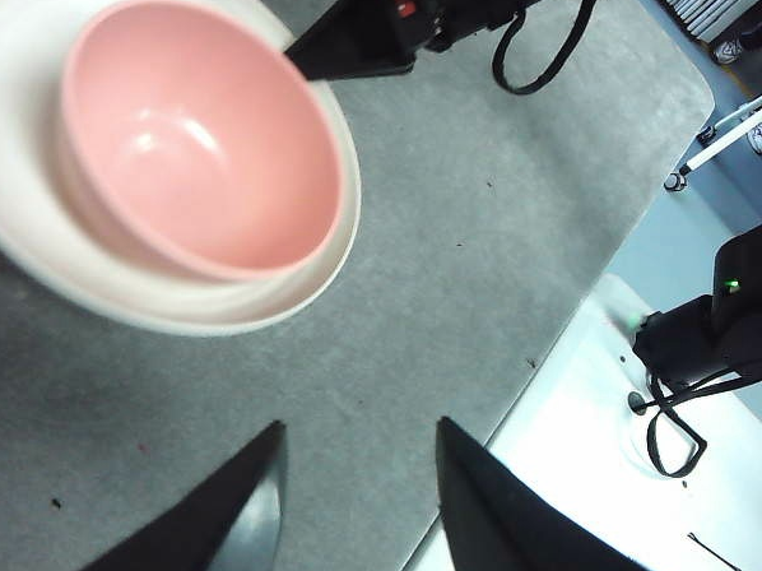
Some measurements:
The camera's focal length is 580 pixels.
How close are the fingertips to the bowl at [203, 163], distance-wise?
~9.1 inches
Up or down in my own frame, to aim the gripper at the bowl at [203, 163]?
up
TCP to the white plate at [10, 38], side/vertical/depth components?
left 6.2 inches / up 3.5 inches / forward 7.0 inches
